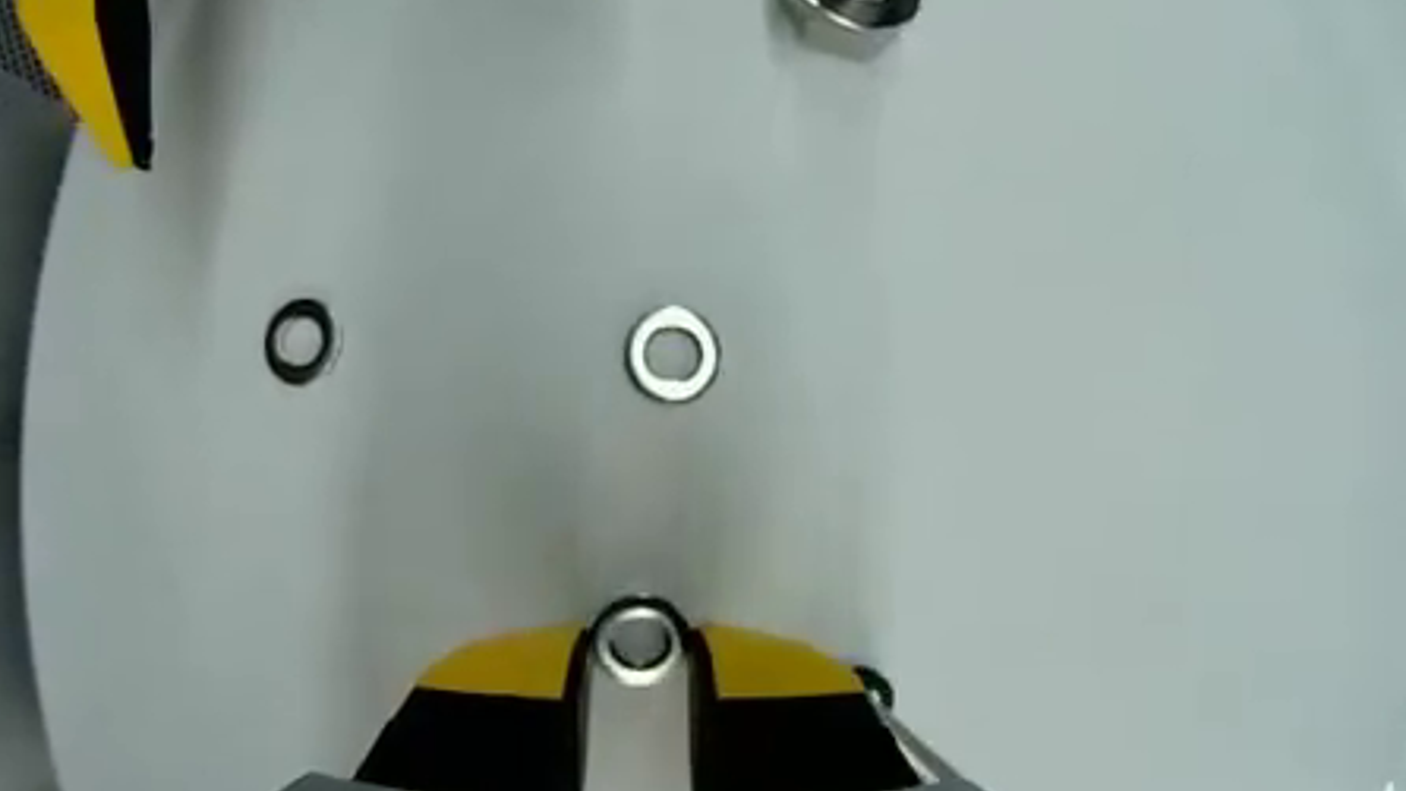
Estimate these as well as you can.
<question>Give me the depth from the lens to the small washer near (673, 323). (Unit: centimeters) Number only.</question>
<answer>13.6</answer>
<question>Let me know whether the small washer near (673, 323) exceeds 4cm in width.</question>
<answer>no</answer>
